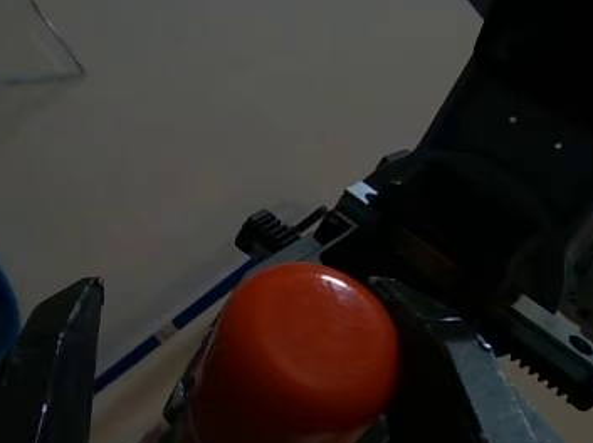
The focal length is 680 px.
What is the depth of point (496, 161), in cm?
15.3
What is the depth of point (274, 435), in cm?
8.8
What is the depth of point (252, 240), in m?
0.173
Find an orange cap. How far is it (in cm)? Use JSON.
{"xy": [298, 368], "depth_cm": 8.6}
